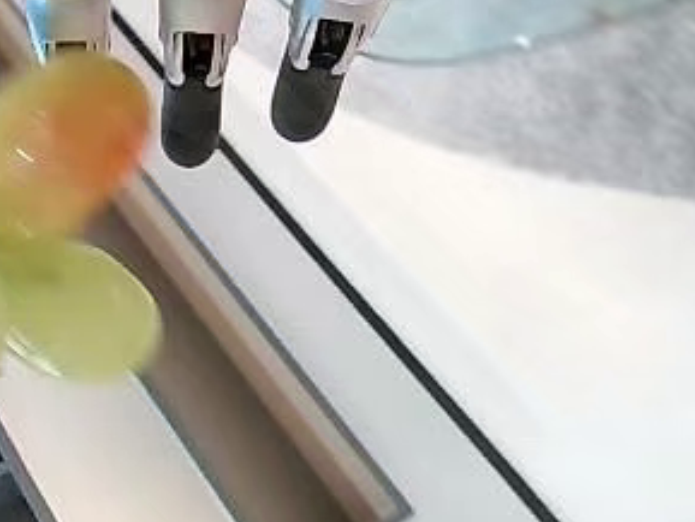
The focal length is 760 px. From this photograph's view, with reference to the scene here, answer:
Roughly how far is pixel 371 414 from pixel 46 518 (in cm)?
64.1

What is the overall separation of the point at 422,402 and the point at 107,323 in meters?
1.446

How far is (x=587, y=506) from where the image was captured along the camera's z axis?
1466mm

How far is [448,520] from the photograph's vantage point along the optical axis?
4.696 ft

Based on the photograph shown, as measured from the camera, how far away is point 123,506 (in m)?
1.263

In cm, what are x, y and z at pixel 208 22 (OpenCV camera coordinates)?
(-2.5, -4.2, 13.9)

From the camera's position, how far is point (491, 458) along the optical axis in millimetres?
1539

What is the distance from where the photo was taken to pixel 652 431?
1290mm

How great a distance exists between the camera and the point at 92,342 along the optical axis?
14.0 cm

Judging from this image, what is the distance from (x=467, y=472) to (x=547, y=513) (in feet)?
0.516

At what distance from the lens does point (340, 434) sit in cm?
146.5

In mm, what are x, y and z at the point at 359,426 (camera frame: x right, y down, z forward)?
(23, 314, 1477)

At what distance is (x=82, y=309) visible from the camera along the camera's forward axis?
0.455ft

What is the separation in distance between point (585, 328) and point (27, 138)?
4.034 ft

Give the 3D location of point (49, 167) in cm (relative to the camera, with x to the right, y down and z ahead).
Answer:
(-5.3, -1.8, 13.4)

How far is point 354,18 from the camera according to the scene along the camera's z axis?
14.1 cm
